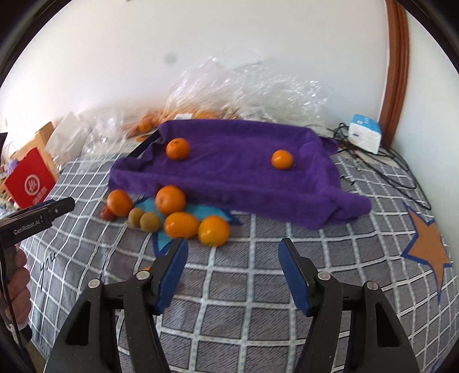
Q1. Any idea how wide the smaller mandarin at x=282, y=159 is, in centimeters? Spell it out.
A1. four centimetres

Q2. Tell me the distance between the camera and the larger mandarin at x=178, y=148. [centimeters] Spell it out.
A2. twenty-nine centimetres

